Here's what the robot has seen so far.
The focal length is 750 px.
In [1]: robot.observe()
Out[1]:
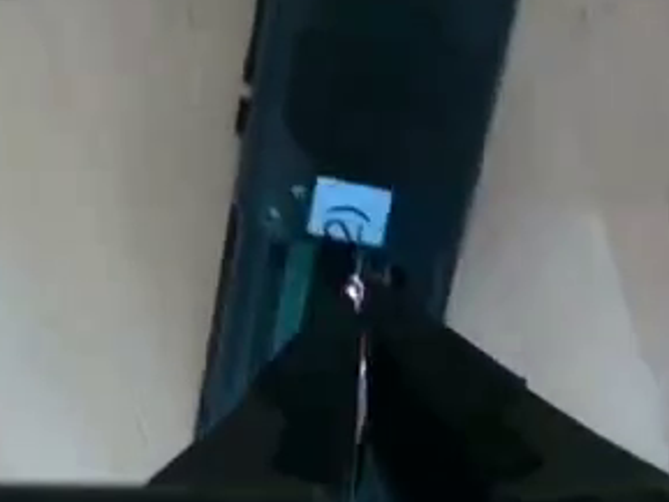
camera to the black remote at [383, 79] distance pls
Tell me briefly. Its depth is about 4.6 inches.
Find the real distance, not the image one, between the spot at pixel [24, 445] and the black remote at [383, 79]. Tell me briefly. They're about 4.3 inches apart.
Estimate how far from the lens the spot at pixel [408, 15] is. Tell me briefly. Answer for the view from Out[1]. Somewhere near 4.5 inches.
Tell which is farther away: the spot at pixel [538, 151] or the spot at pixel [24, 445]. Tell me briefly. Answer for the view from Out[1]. My answer is the spot at pixel [24, 445].
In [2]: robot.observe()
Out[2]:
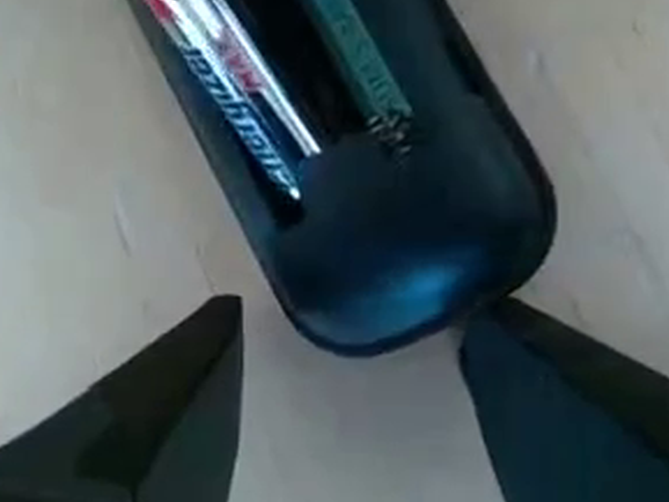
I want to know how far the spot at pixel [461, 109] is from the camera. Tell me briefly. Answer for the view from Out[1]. Maybe 4.7 inches.
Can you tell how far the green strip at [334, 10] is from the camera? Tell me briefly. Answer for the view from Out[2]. 3.6 inches or so.
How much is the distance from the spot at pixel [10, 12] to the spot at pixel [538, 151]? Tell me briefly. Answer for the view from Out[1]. It's about 4.0 inches.
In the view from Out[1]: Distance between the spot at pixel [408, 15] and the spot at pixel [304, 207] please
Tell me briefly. My estimate is 1.4 inches.
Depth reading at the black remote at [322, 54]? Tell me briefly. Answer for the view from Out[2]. 3.7 inches, roughly.
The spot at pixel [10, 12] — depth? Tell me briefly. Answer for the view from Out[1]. The camera is 5.4 inches from the spot at pixel [10, 12].
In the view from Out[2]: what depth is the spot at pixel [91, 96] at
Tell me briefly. About 4.5 inches from the camera.
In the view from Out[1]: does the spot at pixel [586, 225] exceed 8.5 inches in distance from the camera No.
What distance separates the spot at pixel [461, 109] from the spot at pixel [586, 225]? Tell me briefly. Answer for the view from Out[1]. It's about 1.5 inches.
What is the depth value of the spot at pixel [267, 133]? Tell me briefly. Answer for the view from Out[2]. About 3.7 inches from the camera.
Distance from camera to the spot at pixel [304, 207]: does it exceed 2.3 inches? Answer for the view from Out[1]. Yes.
